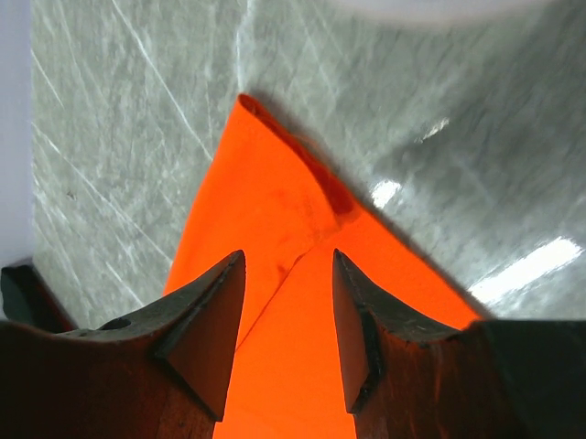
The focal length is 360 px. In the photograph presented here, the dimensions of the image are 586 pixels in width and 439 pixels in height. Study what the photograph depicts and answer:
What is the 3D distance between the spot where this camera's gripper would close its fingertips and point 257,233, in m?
0.092

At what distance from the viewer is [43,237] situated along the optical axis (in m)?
0.533

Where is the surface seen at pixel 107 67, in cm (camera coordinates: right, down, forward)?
(-15.4, -12.0, 28.5)

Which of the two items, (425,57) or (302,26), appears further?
(302,26)

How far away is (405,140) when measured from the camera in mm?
168

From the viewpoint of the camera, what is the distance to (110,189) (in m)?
0.356

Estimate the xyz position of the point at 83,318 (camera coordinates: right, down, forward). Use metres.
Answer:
(-0.340, 0.159, 0.560)

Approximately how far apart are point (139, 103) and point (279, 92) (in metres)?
0.139

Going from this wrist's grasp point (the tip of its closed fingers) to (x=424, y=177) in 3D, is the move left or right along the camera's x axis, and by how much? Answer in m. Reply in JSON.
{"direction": "right", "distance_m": 0.064}

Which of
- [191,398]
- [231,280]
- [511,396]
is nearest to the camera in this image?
[511,396]

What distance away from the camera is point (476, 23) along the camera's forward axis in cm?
13.6

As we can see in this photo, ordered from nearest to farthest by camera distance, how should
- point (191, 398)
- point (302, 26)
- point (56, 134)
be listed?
point (191, 398)
point (302, 26)
point (56, 134)

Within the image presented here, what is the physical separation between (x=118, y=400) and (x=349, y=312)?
0.194ft

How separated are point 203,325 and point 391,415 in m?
0.049

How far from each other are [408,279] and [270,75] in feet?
0.441

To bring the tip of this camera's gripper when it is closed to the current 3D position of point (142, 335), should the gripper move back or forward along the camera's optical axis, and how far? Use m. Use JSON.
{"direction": "back", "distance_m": 0.083}

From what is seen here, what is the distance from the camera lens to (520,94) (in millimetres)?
136

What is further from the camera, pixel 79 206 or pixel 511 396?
pixel 79 206

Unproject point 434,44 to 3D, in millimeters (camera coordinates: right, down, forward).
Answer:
(55, -71, 147)

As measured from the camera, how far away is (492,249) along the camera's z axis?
0.163 metres

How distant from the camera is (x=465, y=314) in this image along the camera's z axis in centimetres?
18.0

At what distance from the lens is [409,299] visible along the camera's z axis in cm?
19.5

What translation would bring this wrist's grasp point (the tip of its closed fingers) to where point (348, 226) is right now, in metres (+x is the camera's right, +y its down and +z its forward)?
(0.032, -0.014, 0.051)

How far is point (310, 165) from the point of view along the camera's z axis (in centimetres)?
19.2

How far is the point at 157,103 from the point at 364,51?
0.555ft

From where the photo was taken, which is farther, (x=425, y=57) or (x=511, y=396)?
(x=425, y=57)

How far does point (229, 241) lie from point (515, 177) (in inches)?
7.24
